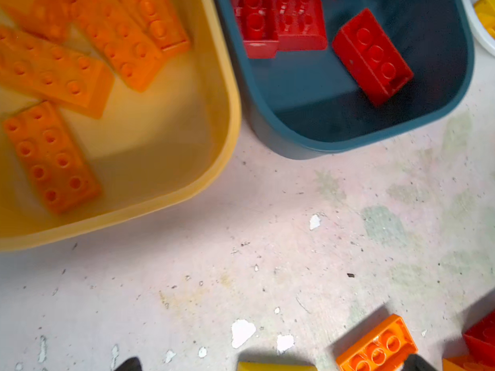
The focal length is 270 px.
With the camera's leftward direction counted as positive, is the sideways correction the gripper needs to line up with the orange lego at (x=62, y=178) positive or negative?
positive
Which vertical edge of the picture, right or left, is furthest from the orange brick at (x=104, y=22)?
right
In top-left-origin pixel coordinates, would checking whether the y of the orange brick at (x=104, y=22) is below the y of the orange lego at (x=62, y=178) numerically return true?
yes
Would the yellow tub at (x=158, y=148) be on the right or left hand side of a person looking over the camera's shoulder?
left
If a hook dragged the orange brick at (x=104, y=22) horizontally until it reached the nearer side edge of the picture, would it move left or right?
left
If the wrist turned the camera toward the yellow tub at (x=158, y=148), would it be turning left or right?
left
